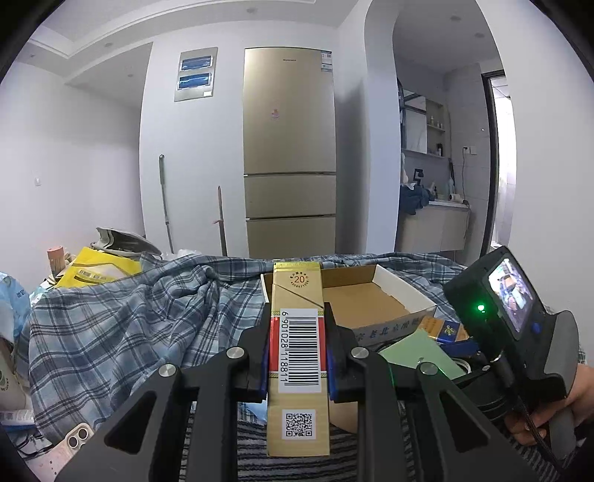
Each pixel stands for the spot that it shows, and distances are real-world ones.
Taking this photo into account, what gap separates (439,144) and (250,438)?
8.130ft

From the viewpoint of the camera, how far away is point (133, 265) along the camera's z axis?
41.2cm

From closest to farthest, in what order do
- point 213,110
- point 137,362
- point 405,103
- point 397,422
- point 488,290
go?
point 397,422 → point 488,290 → point 137,362 → point 213,110 → point 405,103

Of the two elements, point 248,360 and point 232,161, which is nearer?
point 248,360

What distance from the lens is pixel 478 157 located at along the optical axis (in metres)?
1.47

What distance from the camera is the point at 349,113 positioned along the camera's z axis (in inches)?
58.69

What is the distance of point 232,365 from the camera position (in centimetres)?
6.9

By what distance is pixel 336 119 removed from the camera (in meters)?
1.71

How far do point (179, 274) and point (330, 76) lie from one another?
4.346 feet

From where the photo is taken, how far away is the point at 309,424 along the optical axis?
0.214ft

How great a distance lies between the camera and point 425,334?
0.752 ft

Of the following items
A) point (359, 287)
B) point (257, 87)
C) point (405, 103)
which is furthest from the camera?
point (405, 103)

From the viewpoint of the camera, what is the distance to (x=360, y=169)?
4.831 feet

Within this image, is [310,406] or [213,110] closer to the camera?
[310,406]

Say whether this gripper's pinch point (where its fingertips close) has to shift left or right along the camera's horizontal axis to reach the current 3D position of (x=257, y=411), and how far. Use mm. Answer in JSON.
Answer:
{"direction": "left", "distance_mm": 34}

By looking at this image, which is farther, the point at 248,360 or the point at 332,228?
the point at 332,228

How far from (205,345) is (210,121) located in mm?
1704

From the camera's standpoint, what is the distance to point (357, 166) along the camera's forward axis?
1507 millimetres

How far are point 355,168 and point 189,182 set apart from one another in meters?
1.25

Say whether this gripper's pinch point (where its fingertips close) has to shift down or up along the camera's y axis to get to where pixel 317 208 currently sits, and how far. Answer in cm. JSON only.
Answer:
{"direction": "up", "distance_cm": 27.3}

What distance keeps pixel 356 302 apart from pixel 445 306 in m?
0.18

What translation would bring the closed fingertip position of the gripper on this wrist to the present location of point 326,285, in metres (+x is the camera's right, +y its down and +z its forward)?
(0.057, 0.033, 0.305)

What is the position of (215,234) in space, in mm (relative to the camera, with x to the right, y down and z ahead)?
(-644, -126, 1724)

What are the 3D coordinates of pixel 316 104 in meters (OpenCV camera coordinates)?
(0.110, -0.829, 1.102)

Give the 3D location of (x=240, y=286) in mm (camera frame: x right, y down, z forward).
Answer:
(-115, 74, 449)

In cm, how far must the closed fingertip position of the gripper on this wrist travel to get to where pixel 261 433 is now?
12.0

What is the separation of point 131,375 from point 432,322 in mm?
387
